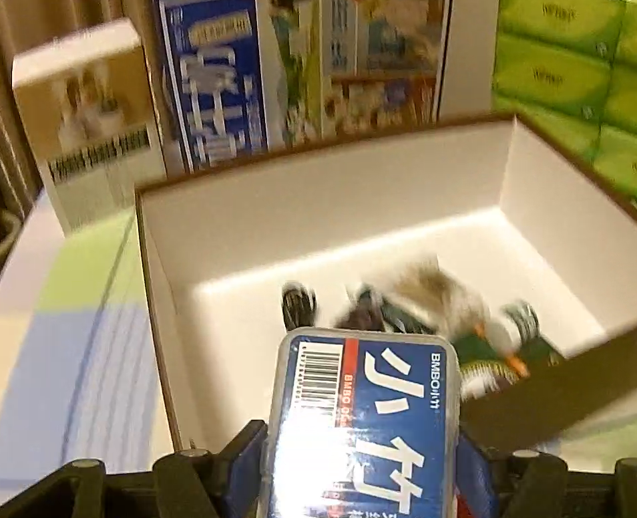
(1) Can you estimate how far the checked tablecloth at (57,367) is from the open box at (511,186)?
Solution: 457 mm
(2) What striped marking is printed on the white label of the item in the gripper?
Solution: A black barcode
(3) i need the depth for the checked tablecloth at (57,367)
Solution: 380 mm
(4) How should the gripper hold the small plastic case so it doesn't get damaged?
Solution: Gently by its sides, without squeezing hard
(5) Distance of the point at (364,440) from the lens?
Solution: 128 mm
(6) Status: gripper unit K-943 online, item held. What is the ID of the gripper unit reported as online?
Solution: The gripper unit's ID is K-943.
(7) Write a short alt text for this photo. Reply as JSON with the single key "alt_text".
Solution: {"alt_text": "A gripper holds a small blue case with white characters in front of an open white-lined box on a table."}
